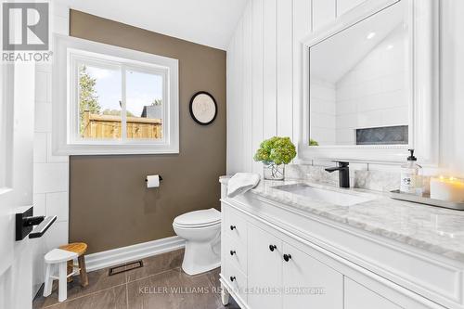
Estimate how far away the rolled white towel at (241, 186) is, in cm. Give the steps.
Opposite edges: (226, 189), (260, 175)
Real span ≈ 21.7 cm
Span in the image = √((260 − 226)² + (189 − 175)²) = 37 px
Focal length ≈ 210 px
Depth = focal length × real span / span in the image = 210 × 21.7 / 37 = 123.2 cm
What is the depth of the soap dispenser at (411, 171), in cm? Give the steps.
Opposite edges: (412, 149), (410, 193)
Real span ≈ 19.1 cm
Span in the image = √((412 − 410)² + (193 − 149)²) = 44 px
Depth = focal length × real span / span in the image = 210 × 19.1 / 44 = 91.2 cm
